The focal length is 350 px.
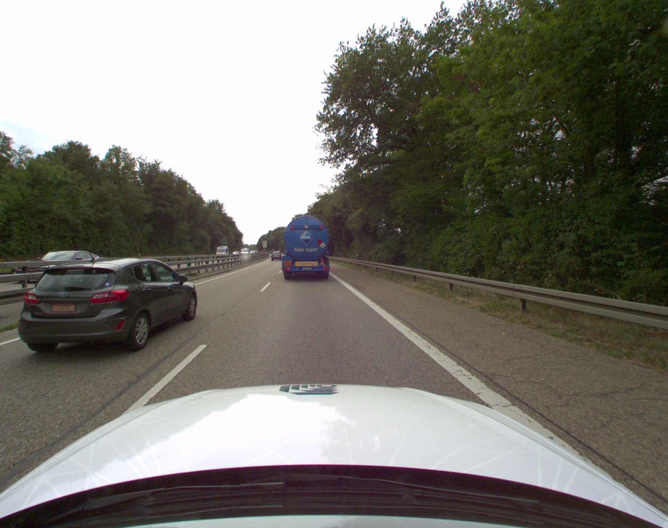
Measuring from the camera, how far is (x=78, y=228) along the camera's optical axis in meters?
35.1

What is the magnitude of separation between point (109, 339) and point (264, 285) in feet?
37.1

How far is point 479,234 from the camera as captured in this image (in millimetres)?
15599

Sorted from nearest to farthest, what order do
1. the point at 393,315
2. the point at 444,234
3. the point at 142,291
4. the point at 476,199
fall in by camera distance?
the point at 142,291, the point at 393,315, the point at 476,199, the point at 444,234

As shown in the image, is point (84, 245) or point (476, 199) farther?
point (84, 245)

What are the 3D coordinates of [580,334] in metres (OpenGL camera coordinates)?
(4.18, -1.17, -6.49)

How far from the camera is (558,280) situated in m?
11.0

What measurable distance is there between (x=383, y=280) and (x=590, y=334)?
1213 centimetres

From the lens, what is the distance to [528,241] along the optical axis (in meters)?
12.6

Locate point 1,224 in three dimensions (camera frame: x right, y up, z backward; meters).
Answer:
(-26.12, 3.04, -25.36)

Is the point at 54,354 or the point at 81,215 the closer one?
the point at 54,354

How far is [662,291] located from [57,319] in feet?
38.5

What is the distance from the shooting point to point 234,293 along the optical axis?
42.2 ft

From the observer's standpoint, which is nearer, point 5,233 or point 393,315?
point 393,315

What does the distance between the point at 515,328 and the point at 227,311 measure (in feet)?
21.1

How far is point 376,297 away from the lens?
11744mm

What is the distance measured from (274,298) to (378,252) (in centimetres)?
2599

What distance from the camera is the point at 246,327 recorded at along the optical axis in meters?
7.04

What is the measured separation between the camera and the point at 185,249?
75.9m

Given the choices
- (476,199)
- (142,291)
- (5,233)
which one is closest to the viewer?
(142,291)

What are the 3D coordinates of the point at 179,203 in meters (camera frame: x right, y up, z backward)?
(-27.31, 10.40, -59.54)

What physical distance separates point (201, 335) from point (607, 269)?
10690mm

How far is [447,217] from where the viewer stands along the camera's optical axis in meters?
21.6
